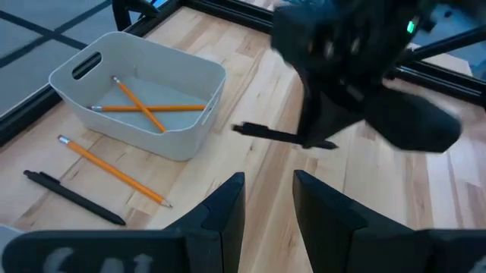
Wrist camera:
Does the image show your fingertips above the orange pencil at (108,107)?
No
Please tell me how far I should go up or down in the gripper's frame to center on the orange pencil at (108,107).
Down by 2.6cm
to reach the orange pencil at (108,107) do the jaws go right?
No
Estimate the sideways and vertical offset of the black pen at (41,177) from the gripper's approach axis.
Left by 26.0cm; down by 9.0cm
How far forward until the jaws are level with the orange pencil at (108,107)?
Roughly 26.9cm
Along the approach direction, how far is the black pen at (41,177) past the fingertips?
Roughly 16.6cm
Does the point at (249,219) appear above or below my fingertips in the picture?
Below
